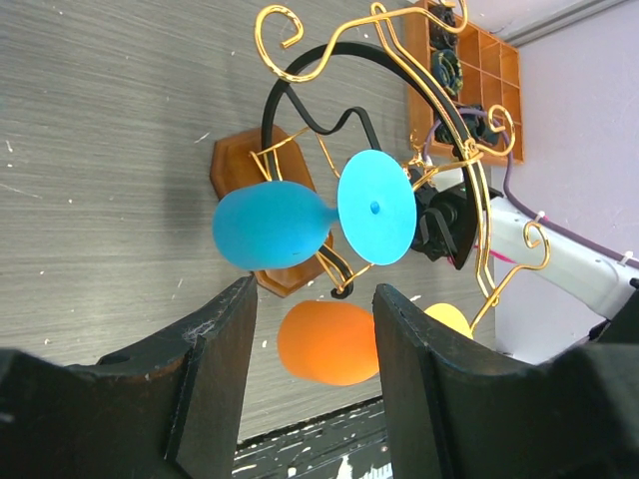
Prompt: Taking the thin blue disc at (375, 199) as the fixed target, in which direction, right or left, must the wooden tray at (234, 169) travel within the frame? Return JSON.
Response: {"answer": "right"}

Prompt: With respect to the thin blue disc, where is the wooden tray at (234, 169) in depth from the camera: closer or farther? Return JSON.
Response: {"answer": "farther"}

